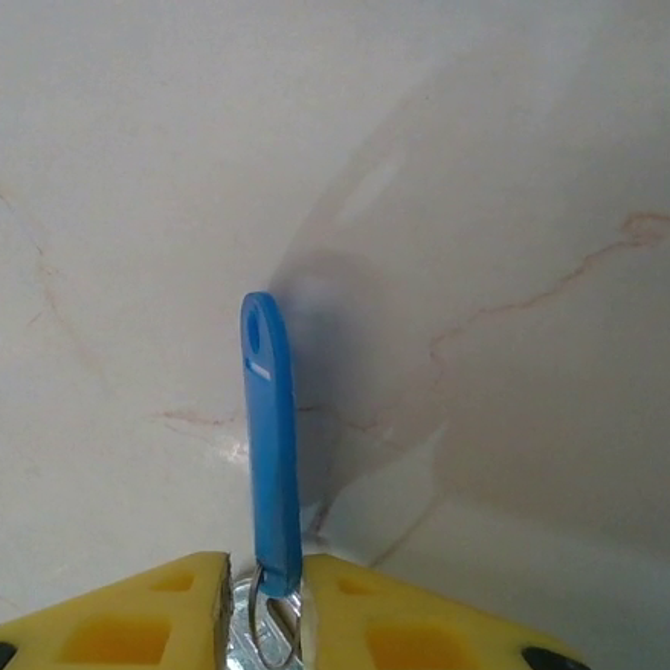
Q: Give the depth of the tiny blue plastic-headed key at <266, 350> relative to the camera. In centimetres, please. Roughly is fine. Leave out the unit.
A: 9
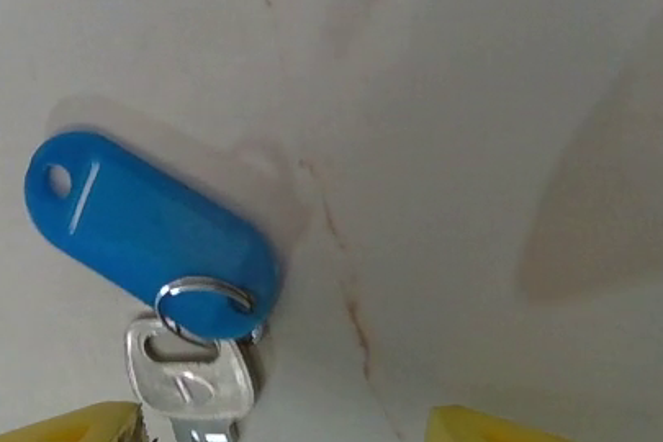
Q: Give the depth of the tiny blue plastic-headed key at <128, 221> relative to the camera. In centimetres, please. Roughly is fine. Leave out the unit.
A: 11
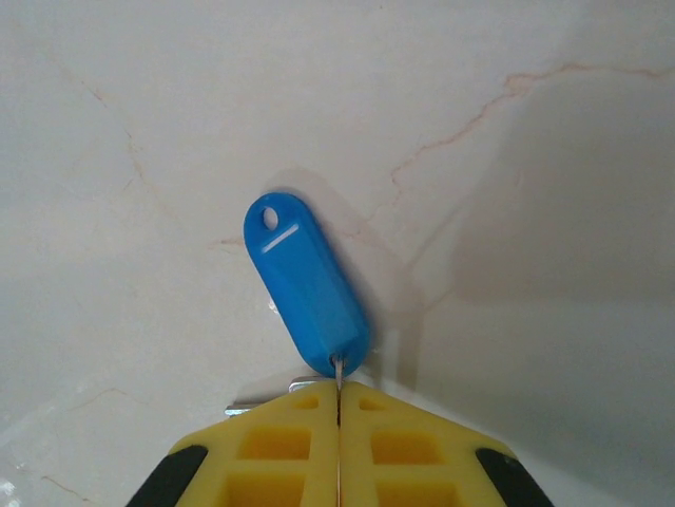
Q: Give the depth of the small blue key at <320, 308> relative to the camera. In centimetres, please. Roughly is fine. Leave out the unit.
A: 10
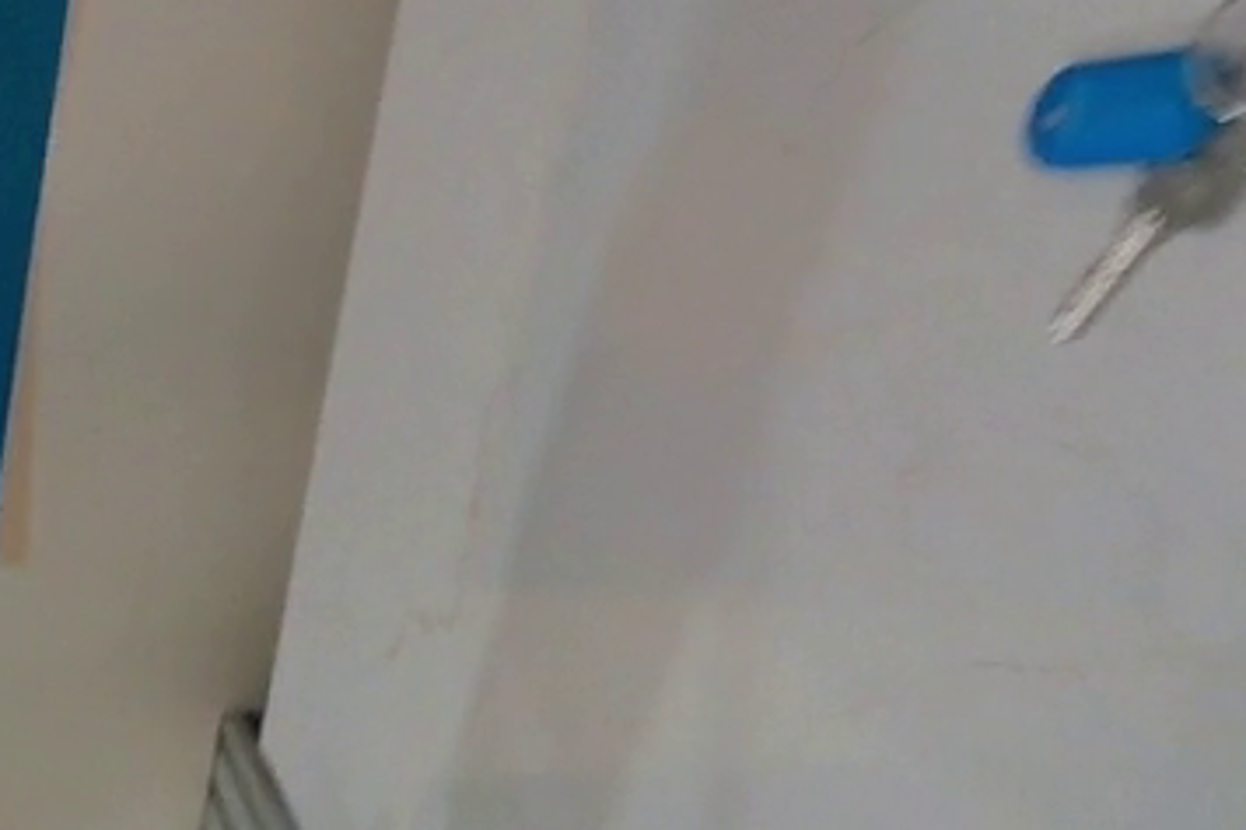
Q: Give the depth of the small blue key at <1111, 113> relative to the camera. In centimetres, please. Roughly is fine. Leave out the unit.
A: 26
